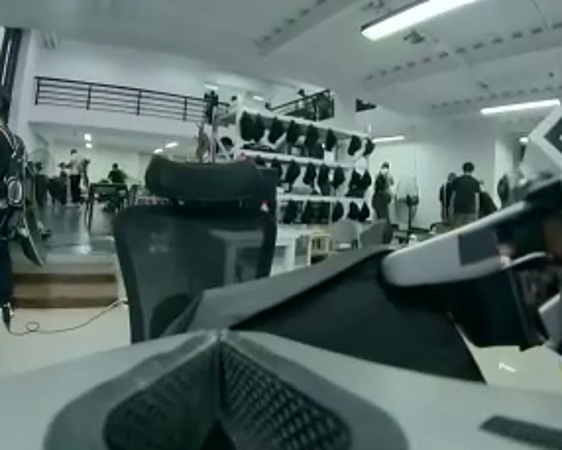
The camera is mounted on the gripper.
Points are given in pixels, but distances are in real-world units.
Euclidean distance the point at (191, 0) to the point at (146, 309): 2.8 meters
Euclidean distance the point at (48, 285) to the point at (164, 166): 2.2 meters
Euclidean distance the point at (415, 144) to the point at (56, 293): 5.7 meters
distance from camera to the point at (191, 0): 2.3 meters
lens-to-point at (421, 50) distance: 3.2 meters
